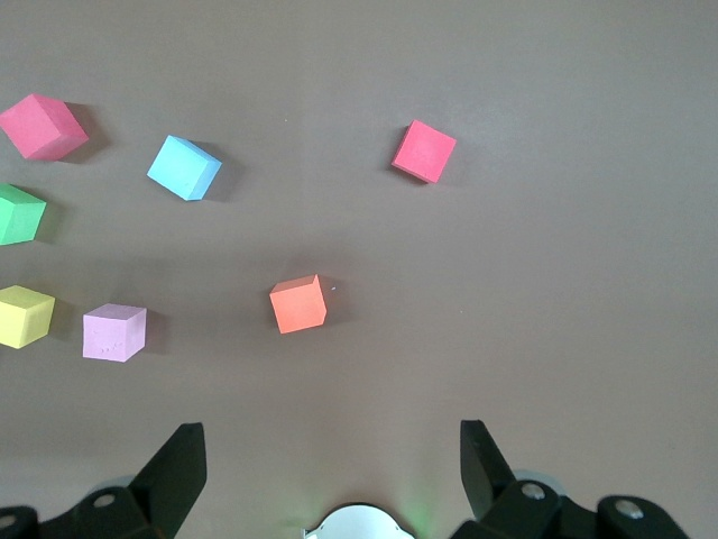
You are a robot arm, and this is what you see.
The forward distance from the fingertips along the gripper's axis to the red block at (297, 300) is 43.2 cm.
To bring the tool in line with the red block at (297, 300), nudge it left.
